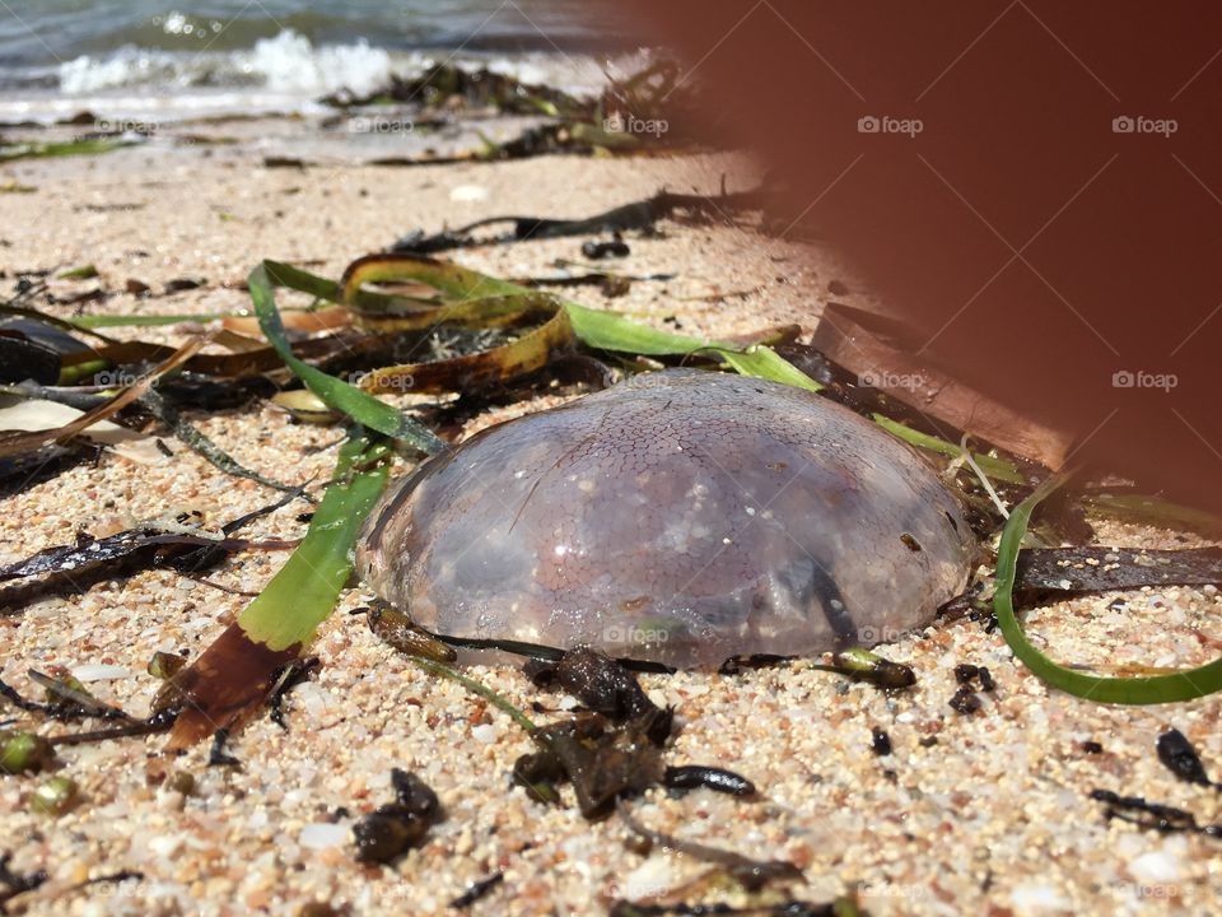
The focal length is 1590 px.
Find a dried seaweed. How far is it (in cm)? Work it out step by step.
Position in the image: (584, 224)
Edge pixels: (391, 247), (763, 199)
Apparent span = √((763 − 391)² + (247 − 199)²) = 375 px
Physical span ≈ 18.0 cm
Distance from the camera = focal length × physical span / apparent span = 1590 × 18.0 / 375 = 76.3 cm
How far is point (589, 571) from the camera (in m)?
0.417
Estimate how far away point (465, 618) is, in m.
0.425
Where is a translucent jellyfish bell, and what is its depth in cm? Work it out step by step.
Position in the image: (674, 529)
Edge pixels: (363, 539), (964, 524)
Apparent span = √((964 − 363)² + (539 − 524)²) = 601 px
Physical span ≈ 16.1 cm
Distance from the camera = focal length × physical span / apparent span = 1590 × 16.1 / 601 = 42.6 cm
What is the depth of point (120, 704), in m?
0.424
